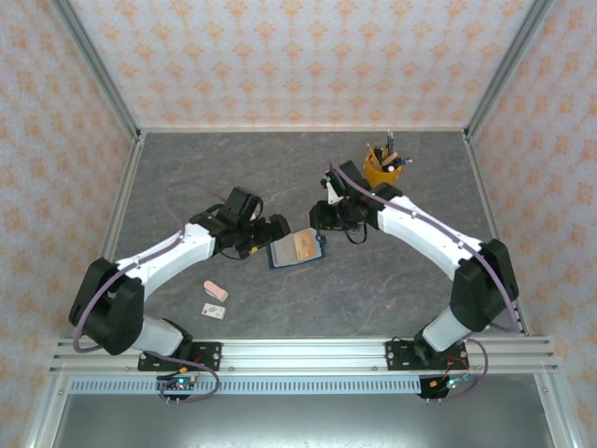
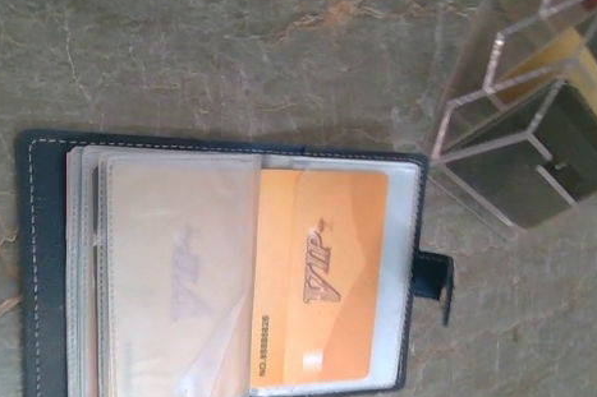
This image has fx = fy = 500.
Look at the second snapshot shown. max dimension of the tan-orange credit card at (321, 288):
0.085 m
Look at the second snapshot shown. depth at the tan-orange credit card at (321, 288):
0.198 m
